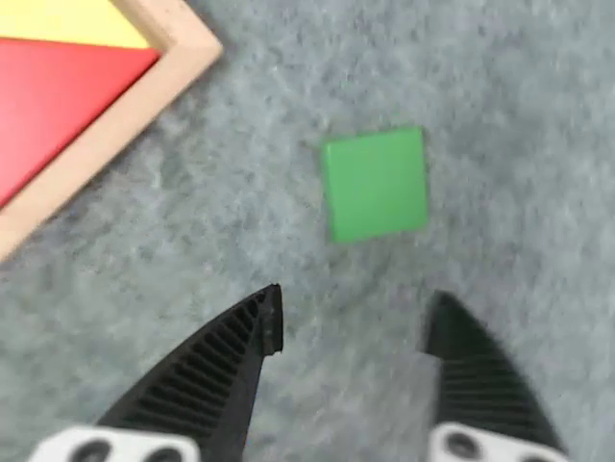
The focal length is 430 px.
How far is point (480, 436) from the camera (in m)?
0.075
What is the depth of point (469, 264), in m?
0.181
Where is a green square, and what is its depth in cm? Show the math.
Position in the image: (375, 184)
Edges: (324, 193), (427, 175)
Span in the image = sqrt((427 - 324)^2 + (193 - 175)^2) = 105 px
True span: about 3.8 cm
Distance from the camera = focal length * true span / span in the image = 430 * 3.8 / 105 = 15.6 cm
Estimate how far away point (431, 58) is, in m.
0.155
